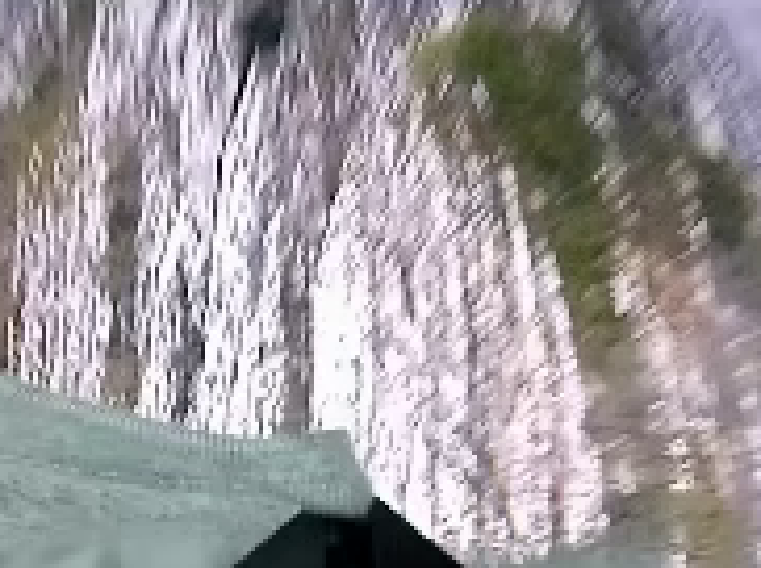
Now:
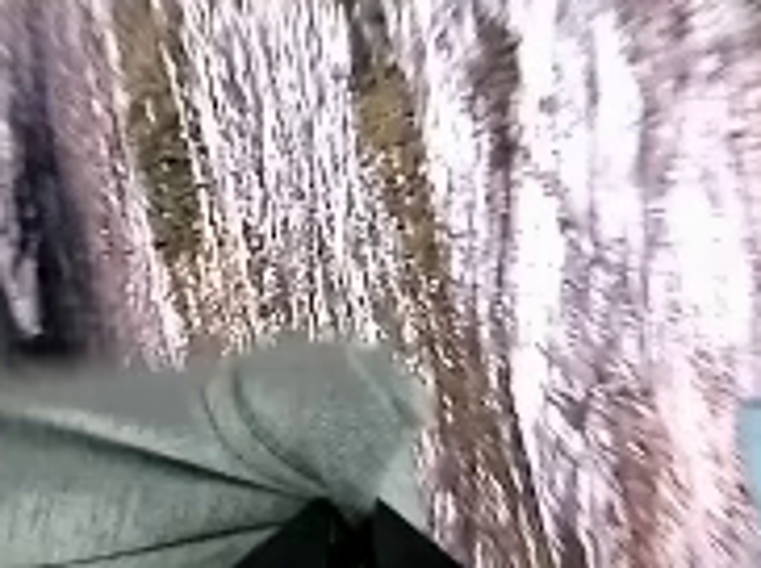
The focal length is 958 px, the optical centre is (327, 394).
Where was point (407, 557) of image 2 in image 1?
on the gripper
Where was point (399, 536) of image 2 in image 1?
on the gripper
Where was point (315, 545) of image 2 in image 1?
on the gripper
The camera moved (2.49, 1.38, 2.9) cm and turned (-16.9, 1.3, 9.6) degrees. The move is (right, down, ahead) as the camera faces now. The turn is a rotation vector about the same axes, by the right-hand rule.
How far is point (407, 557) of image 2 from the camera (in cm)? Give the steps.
Same point in image 1: it moves with the camera, so can't triangulate
Depth ≈ 13.6 cm
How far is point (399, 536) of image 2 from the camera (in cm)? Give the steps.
Same point in image 1: it moves with the camera, so can't triangulate
Depth ≈ 14.6 cm
